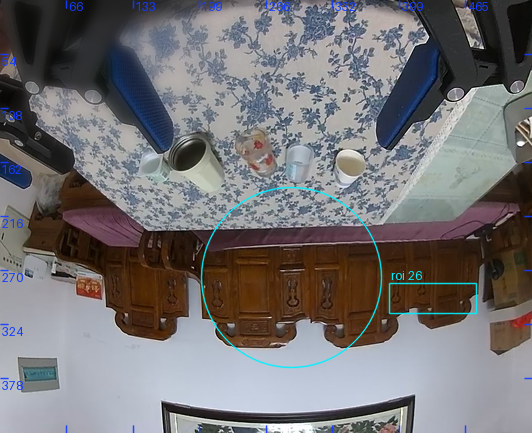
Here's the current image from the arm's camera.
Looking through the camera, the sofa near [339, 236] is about 55.4 in away.
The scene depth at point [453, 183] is 25.6 in.
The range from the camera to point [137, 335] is 59.7 in.
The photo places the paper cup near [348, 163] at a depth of 21.2 in.
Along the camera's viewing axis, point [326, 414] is 50.4 in out.
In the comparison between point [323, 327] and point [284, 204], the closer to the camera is point [284, 204].
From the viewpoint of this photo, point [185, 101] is 16.5 in away.
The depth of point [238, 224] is 37.7 in.
